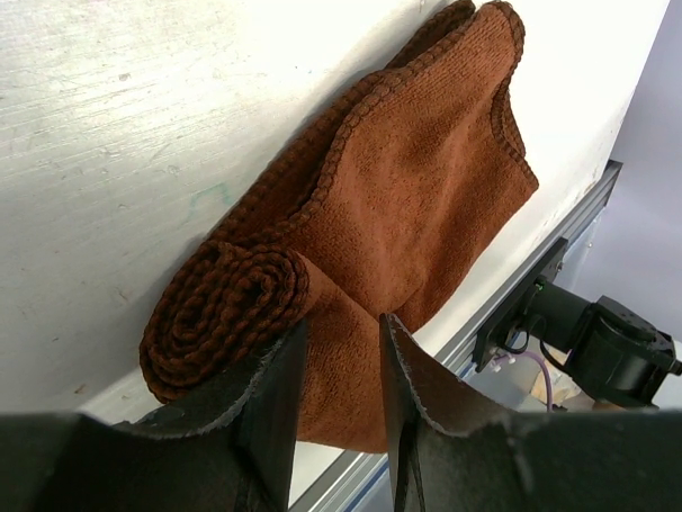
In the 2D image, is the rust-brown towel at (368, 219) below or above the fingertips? above
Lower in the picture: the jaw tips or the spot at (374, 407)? the spot at (374, 407)
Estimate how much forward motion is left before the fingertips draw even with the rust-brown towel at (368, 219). 3.9 cm
